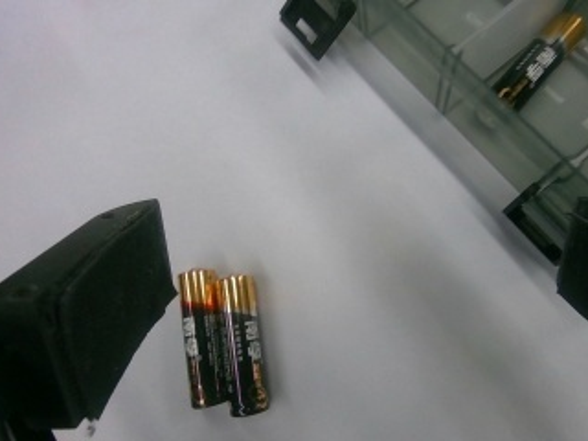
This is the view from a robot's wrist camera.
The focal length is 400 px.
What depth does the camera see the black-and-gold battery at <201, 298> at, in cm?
14.6 cm
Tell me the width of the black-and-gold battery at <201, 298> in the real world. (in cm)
1.3 cm
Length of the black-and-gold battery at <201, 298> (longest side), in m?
0.048 m
